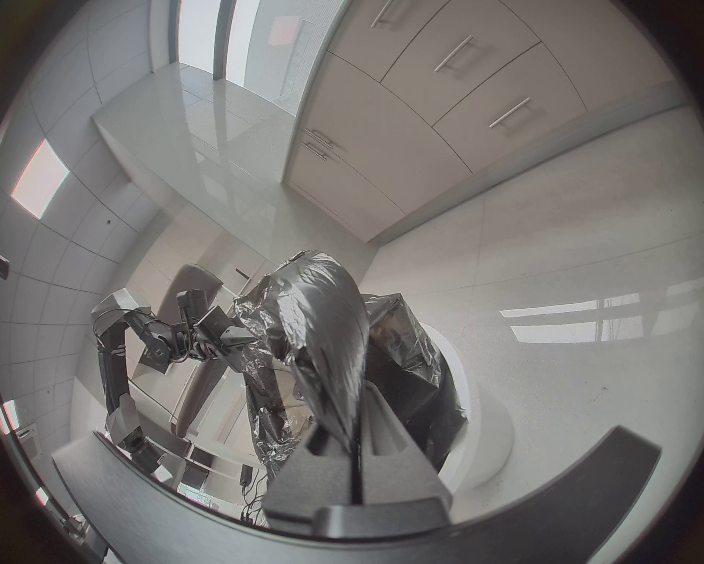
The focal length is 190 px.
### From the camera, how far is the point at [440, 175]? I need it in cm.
about 63.1 centimeters

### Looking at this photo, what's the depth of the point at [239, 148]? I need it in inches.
about 37.3 inches

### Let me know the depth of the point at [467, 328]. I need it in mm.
about 389 millimeters

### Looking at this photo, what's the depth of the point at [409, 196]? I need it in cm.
about 78.6 centimeters

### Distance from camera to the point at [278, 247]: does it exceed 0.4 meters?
yes

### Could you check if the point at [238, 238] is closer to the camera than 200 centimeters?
yes

